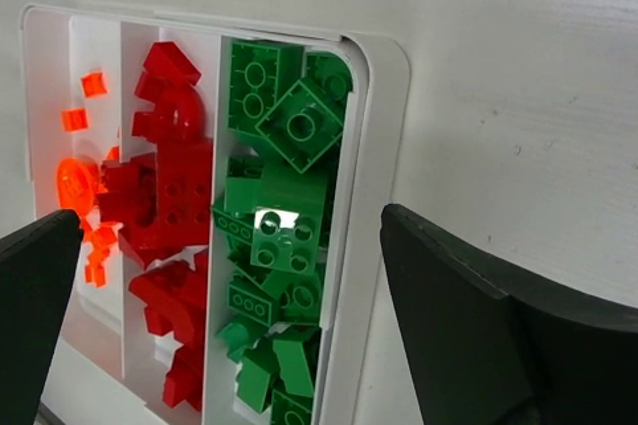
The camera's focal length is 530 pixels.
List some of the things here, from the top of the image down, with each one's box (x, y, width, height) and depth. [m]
1. green toy brick: [228, 40, 75, 96]; 0.269 m
2. red toy brick: [143, 41, 58, 45]; 0.318 m
3. green toy brick: [306, 53, 47, 58]; 0.255 m
4. small orange block: [81, 71, 26, 27]; 0.380 m
5. red toy brick: [134, 71, 31, 32]; 0.328 m
6. green toy brick: [255, 77, 89, 96]; 0.245 m
7. red toy brick: [131, 85, 75, 59]; 0.326 m
8. small orange block: [62, 109, 27, 23]; 0.399 m
9. red toy brick: [156, 139, 57, 107]; 0.297 m
10. red toy brick: [101, 160, 39, 32]; 0.333 m
11. green toy brick: [251, 163, 77, 112]; 0.244 m
12. green toy brick: [224, 177, 35, 40]; 0.265 m
13. green toy brick: [212, 199, 41, 45]; 0.283 m
14. green toy brick: [281, 265, 43, 59]; 0.289 m
15. green toy brick: [228, 277, 53, 50]; 0.303 m
16. red toy brick: [144, 306, 29, 30]; 0.369 m
17. green toy brick: [216, 314, 53, 49]; 0.303 m
18. green toy brick: [273, 327, 46, 72]; 0.276 m
19. green toy brick: [236, 339, 43, 74]; 0.296 m

